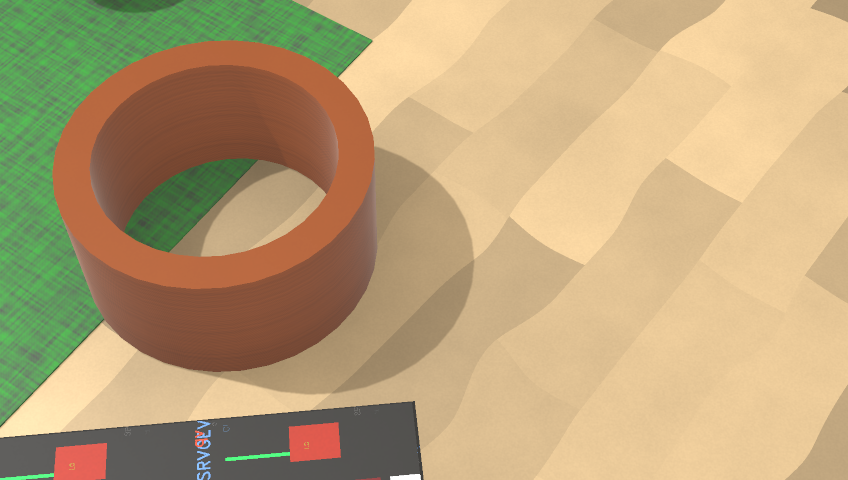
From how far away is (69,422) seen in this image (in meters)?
0.374

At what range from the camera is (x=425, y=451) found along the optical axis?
1.213ft

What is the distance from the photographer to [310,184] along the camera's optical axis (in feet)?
1.407

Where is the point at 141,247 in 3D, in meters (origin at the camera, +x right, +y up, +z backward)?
(-0.082, -0.002, -0.353)

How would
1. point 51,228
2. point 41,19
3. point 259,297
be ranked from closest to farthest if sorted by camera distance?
point 259,297
point 51,228
point 41,19

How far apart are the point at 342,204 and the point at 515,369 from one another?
7.8 cm

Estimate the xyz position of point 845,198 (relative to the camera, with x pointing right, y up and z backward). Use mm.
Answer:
(149, 15, -429)

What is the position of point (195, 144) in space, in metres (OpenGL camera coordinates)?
(-0.080, 0.033, -0.423)

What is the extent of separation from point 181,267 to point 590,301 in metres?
0.136

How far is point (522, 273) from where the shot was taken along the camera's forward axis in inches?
16.07

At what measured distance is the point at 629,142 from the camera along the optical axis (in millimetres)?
442

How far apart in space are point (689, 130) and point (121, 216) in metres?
0.206

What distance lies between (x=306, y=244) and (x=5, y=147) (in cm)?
14.6

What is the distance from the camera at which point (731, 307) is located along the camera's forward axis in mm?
402

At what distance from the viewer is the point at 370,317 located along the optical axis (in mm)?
397

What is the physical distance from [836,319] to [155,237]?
22.9 cm

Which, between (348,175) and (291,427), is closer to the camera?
(291,427)

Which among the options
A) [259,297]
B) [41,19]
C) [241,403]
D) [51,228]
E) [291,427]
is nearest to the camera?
[291,427]

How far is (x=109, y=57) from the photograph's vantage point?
46.2 cm

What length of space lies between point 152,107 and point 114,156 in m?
0.021

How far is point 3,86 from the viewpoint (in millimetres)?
453

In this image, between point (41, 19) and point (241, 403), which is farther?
point (41, 19)
